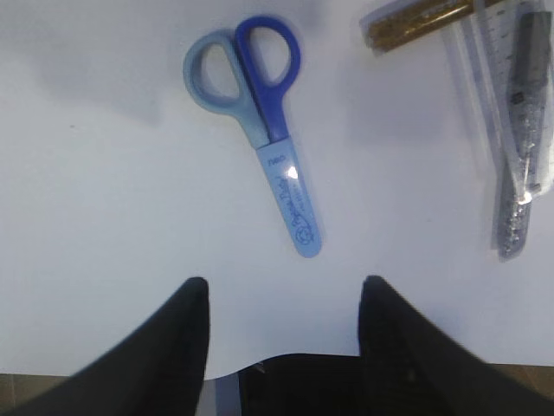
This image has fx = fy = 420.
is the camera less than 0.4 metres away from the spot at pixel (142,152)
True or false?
true
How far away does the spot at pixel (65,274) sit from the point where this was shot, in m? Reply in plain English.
Relative to the camera, the spot at pixel (65,274) sits at a depth of 0.22 metres.
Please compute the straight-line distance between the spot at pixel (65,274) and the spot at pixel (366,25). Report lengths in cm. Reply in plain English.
The estimated distance from the spot at pixel (366,25) to the spot at pixel (65,274) is 19 centimetres.
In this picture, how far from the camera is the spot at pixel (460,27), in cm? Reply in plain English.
From the lens, the spot at pixel (460,27) is about 20 centimetres away.
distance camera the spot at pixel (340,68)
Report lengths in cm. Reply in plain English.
The spot at pixel (340,68) has a depth from the camera of 20 centimetres.
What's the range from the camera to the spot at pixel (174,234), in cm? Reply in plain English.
Measured from the camera, the spot at pixel (174,234) is 22 centimetres away.
